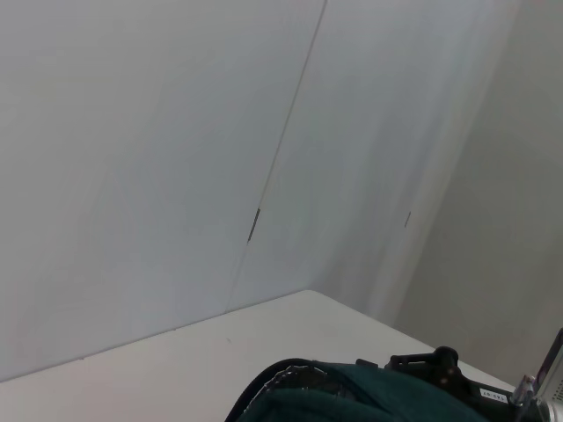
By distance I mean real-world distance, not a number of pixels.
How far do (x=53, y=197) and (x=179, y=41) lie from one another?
161 millimetres

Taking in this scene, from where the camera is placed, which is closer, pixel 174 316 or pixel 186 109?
pixel 186 109

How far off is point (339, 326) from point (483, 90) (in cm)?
99.3

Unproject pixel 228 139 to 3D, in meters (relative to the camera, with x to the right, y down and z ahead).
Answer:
(-0.049, -0.076, 0.549)

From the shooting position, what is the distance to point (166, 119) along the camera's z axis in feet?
1.514

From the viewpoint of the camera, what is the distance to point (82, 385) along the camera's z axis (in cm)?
46.6

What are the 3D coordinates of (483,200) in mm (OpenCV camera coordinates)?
(613, -38, 1596)

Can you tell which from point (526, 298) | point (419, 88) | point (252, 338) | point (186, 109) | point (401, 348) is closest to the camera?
point (186, 109)

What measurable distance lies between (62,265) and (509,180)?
142.1 cm

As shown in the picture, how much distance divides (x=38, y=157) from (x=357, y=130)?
55.6 centimetres

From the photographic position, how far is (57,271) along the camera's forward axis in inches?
16.71

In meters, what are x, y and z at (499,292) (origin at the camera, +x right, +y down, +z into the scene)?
(0.649, 0.230, 1.572)

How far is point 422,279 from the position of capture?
1.683 m

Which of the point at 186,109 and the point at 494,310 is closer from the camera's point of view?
the point at 186,109

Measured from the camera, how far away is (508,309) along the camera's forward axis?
1.559m

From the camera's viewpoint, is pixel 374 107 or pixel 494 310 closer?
pixel 374 107

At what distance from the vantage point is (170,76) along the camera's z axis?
446 mm

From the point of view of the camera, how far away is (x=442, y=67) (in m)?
1.090

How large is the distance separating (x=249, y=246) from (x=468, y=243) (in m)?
1.120

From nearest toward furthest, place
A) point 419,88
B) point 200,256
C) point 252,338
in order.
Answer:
1. point 200,256
2. point 252,338
3. point 419,88

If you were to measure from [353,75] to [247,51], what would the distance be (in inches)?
10.26

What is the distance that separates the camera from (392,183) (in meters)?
1.111

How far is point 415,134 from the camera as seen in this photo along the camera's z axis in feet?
3.649
